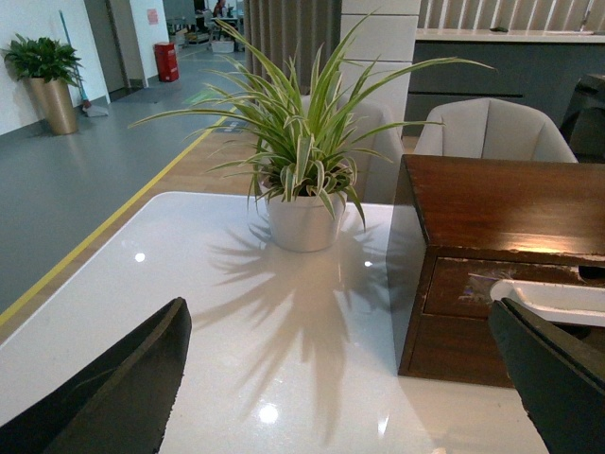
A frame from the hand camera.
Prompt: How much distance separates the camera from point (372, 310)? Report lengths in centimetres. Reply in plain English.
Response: The distance from the camera to point (372, 310) is 59.4 cm.

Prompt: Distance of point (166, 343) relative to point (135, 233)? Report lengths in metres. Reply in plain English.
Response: A straight line from point (135, 233) to point (166, 343) would be 0.775 m long.

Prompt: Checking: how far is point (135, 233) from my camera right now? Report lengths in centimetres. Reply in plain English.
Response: From where the picture was taken, point (135, 233) is about 79.2 cm away.

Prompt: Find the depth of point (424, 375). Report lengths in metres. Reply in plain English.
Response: The distance from the camera to point (424, 375) is 0.472 m.

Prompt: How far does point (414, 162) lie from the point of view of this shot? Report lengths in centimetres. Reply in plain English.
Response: The depth of point (414, 162) is 56.7 cm.

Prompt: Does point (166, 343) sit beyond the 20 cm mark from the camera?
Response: No

